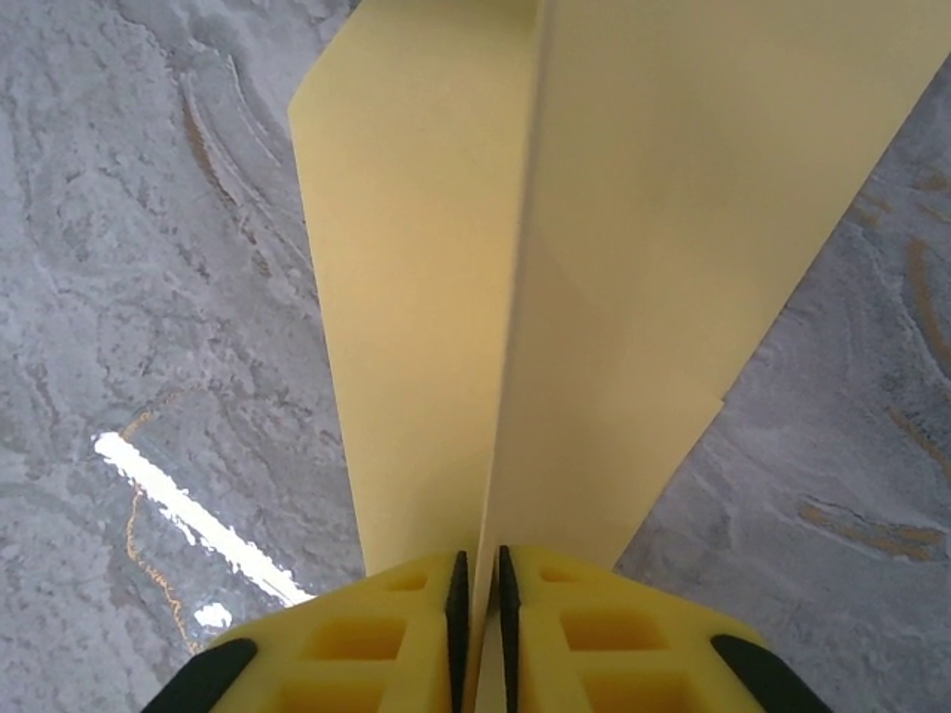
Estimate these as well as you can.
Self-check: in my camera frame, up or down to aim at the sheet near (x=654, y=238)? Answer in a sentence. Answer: For the fingers to point right at the sheet near (x=654, y=238), the wrist-cam view says move up.
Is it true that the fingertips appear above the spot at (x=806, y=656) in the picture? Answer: Yes.
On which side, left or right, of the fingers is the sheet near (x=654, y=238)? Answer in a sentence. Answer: For alignment with the sheet near (x=654, y=238), the direction of travel is right.
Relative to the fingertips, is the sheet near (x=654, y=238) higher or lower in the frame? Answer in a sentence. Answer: In the frame, the sheet near (x=654, y=238) appears higher than the fingertips.
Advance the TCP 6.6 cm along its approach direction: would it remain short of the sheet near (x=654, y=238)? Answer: No
